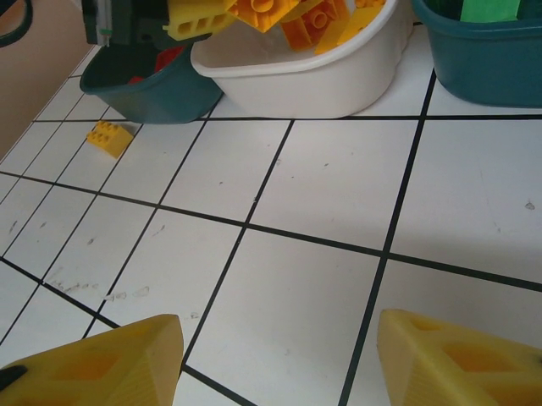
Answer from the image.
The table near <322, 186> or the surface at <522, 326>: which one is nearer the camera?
surface at <522, 326>
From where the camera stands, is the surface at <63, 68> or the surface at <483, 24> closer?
surface at <483, 24>
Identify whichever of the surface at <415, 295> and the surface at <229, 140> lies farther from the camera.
surface at <229, 140>
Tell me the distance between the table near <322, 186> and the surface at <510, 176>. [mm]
107
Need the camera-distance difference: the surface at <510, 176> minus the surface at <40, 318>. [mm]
-112
